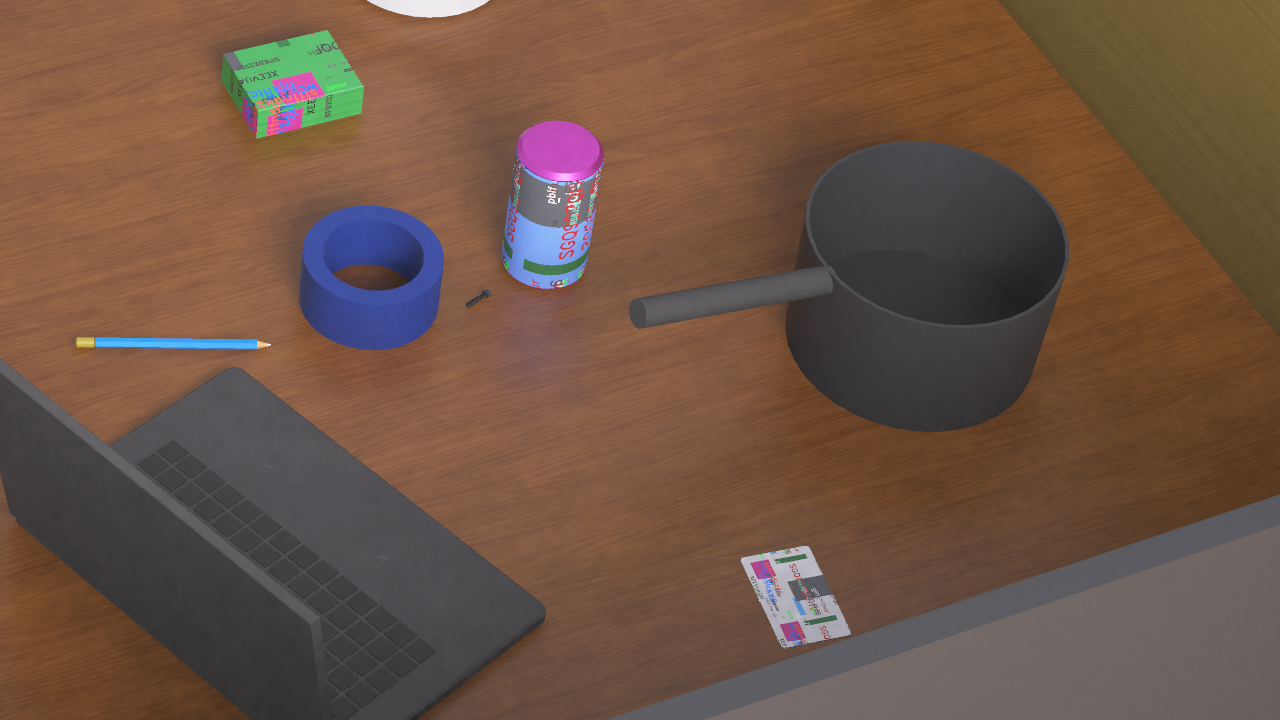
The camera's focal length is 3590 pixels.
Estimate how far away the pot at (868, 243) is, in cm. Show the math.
Actual size ≈ 20.5 cm
Endpoints: (813, 384), (909, 141)
Size in the image = √((909 − 813)² + (384 − 141)²) = 261 px
Depth = focal length × actual size / size in the image = 3590 × 20.5 / 261 = 282.0 cm
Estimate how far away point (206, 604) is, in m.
2.341
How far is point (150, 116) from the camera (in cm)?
282.4
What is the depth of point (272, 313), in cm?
269.1
